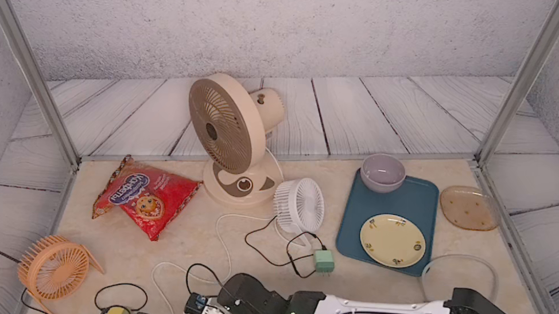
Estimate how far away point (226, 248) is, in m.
1.036
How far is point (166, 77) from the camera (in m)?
1.079
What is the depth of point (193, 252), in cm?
103.7
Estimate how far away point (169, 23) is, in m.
0.974
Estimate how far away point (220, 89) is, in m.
0.918
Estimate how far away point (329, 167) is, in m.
1.226
